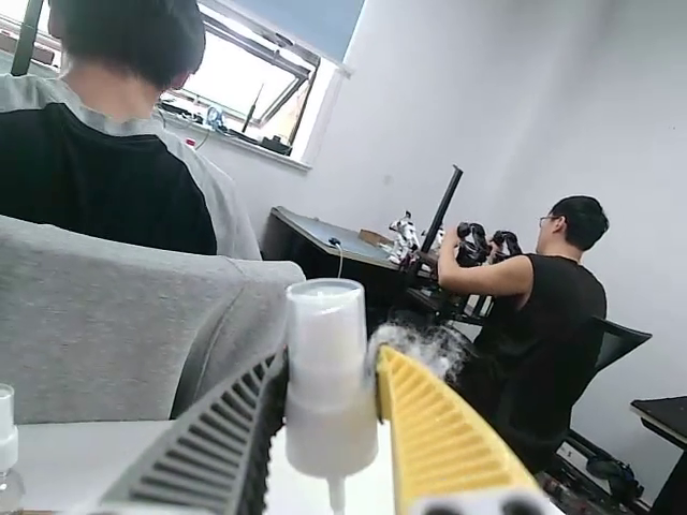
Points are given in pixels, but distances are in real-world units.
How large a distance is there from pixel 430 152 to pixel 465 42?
662 mm

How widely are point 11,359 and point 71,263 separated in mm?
101

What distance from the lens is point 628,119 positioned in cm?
271.8

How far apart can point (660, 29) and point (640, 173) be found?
81.4 cm

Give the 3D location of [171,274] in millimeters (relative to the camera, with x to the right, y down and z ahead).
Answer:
(-168, 14, 470)

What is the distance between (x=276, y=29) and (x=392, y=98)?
0.807m

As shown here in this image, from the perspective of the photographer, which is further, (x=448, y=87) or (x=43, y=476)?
(x=448, y=87)

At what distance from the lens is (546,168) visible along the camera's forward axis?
10.052ft

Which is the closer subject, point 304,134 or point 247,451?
point 247,451

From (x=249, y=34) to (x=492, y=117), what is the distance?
1.656 metres

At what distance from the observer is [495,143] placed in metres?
3.245

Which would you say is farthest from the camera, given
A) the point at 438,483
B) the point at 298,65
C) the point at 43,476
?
the point at 298,65

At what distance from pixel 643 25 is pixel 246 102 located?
7.423ft

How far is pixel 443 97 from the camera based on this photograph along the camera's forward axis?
2.966 metres

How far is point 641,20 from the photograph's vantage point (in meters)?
2.740

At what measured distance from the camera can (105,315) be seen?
0.452 meters

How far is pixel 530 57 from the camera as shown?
3.118 m

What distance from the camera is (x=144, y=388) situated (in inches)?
19.35

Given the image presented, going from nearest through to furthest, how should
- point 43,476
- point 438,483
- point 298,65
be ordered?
1. point 438,483
2. point 43,476
3. point 298,65

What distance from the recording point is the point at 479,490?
0.247 ft

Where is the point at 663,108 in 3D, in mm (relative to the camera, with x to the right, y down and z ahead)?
(1698, -805, 2579)

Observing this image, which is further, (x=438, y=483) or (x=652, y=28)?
(x=652, y=28)

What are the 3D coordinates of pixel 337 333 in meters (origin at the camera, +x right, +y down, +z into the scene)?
(-0.002, 0.017, 0.112)
